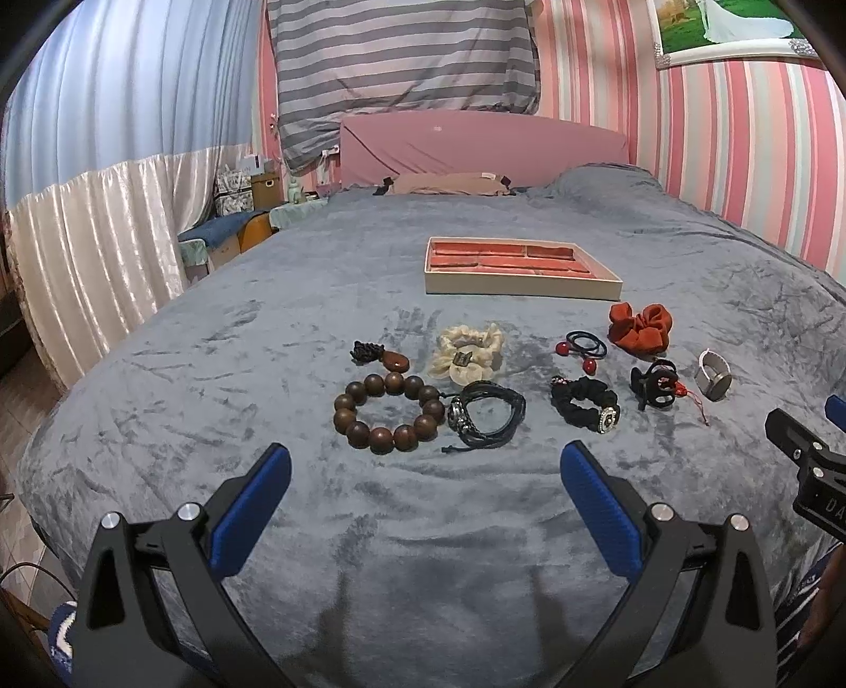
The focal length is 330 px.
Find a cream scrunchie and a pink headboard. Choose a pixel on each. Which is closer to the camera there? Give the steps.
Cream scrunchie: pixel (453, 335), depth ~ 34.8 cm
Pink headboard: pixel (527, 149), depth ~ 174.6 cm
Compare the depths: 34.8 < 174.6
Answer: cream scrunchie
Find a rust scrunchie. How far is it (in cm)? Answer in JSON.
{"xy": [641, 335], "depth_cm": 33.4}
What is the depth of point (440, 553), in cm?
16.9
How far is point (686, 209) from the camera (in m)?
1.073
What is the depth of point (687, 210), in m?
1.057
